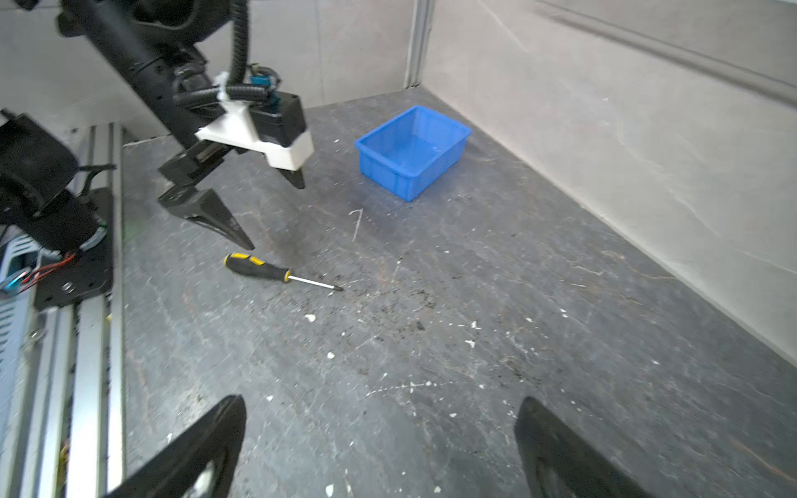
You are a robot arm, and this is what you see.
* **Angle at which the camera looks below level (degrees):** 50
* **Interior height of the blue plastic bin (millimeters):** 56
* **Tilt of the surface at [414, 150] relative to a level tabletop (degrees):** 1
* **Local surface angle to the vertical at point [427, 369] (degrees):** 90
